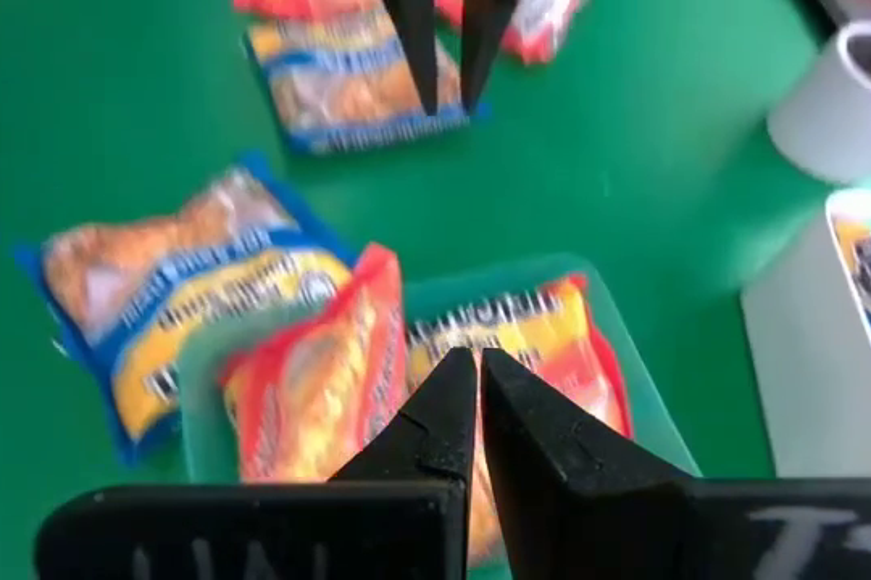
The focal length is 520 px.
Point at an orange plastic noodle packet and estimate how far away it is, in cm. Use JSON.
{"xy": [323, 393], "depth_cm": 18.3}
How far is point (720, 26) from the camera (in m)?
0.505
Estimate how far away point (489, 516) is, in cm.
21.1
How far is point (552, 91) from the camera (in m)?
0.418
